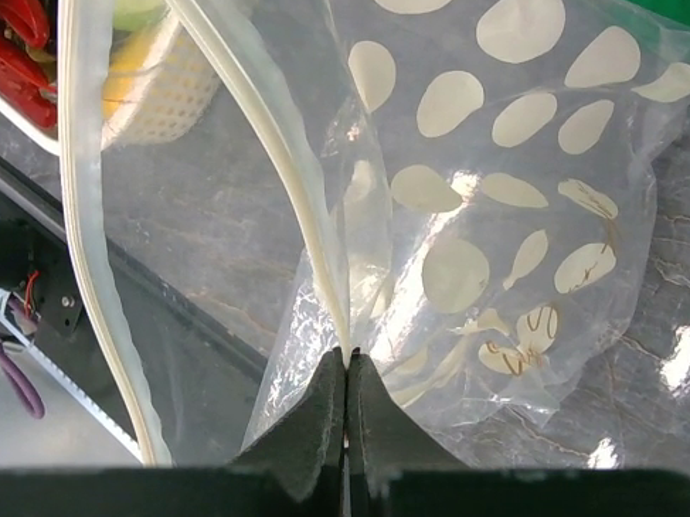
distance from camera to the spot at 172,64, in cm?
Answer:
35
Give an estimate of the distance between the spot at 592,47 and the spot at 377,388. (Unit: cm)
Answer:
26
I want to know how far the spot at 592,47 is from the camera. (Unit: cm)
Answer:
29
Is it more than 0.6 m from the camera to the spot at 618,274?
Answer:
No.
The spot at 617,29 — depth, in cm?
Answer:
29
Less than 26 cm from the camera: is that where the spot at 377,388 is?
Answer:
Yes.
